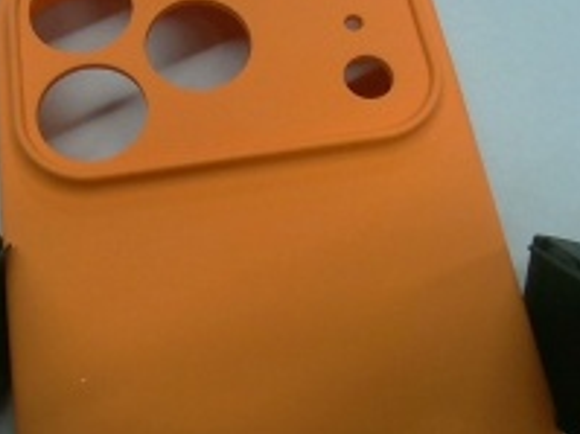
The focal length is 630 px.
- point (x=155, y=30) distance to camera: 0.10 m
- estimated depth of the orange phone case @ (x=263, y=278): 0.08 m
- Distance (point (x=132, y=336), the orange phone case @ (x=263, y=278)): 0.02 m
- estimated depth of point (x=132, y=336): 0.08 m
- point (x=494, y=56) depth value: 0.12 m
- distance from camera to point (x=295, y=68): 0.09 m
